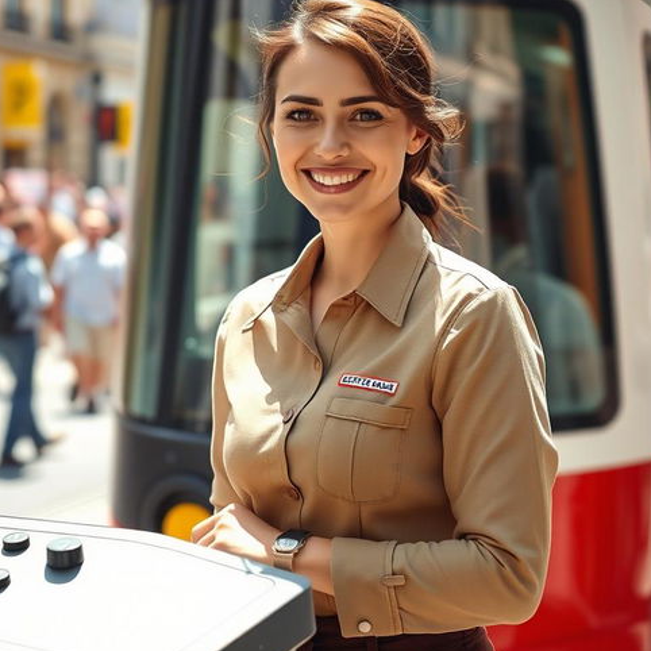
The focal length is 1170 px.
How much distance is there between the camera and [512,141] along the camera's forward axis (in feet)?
11.0

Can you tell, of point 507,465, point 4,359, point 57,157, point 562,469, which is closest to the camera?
point 507,465

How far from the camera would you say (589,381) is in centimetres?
327

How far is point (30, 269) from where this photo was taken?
7481mm

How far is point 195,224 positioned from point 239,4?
25.1 inches

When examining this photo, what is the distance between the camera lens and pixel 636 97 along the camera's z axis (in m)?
3.31

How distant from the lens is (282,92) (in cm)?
151

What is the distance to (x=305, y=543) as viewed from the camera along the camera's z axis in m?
1.42

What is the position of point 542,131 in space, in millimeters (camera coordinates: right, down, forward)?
(613, -548, 3315)

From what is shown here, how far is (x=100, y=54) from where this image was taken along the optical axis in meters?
8.96

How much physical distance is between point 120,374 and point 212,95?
2.87 ft

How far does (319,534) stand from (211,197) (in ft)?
6.81

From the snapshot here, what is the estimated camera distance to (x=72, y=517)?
19.9 ft

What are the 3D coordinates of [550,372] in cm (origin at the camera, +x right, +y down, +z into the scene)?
(63, 13, 329)

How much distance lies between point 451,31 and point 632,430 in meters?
1.21

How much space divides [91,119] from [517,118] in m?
11.7

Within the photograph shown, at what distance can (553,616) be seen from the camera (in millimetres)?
3145

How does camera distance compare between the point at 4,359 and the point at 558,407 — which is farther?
the point at 4,359

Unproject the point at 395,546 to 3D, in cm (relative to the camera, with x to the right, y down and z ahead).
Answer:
(8, 26, 140)

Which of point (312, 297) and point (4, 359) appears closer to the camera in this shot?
point (312, 297)

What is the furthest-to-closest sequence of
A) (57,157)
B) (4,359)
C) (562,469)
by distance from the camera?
(57,157) > (4,359) > (562,469)

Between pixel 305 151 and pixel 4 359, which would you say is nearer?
pixel 305 151

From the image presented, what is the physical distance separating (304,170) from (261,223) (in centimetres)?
192
